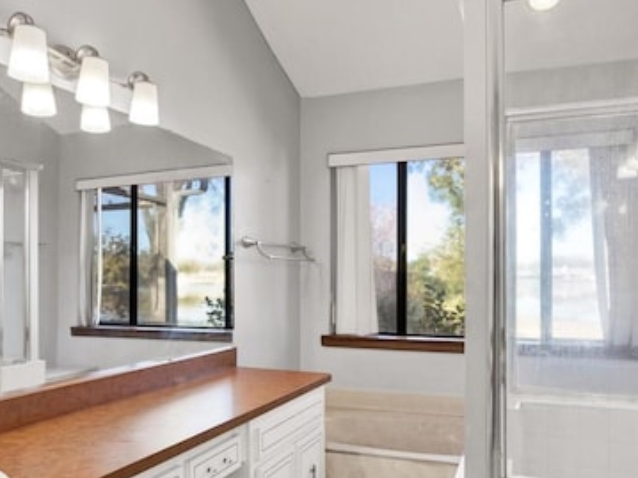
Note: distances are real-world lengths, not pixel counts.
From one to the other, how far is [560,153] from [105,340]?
1.75 m

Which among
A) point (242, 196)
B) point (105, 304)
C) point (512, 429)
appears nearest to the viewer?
point (512, 429)

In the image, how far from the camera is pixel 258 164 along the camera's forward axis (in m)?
3.22

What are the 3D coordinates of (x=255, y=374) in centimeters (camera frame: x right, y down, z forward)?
(-31, 67, 267)

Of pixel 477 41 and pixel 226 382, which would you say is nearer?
pixel 477 41

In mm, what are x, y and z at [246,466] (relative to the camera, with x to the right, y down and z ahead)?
(-264, 831, 1943)

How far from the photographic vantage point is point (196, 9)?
2829mm

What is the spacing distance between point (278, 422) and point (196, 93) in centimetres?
163

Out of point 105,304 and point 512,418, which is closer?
point 512,418

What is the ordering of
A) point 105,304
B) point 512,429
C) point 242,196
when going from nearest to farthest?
point 512,429
point 105,304
point 242,196

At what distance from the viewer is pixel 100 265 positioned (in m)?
2.15

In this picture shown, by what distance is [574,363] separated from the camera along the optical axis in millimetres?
1637

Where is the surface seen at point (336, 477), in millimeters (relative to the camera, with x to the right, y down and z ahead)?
(88, 1161, 2575)

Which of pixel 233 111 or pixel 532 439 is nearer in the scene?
pixel 532 439

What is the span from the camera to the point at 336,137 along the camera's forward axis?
144 inches

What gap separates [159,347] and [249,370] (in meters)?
0.54

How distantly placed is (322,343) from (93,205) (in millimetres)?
1873

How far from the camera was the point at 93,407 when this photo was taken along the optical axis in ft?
6.45

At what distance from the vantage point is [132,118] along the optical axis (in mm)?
2320

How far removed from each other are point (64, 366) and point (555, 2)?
1947mm

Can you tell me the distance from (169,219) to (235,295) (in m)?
0.56

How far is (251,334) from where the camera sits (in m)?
3.05

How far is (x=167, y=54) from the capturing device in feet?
8.57
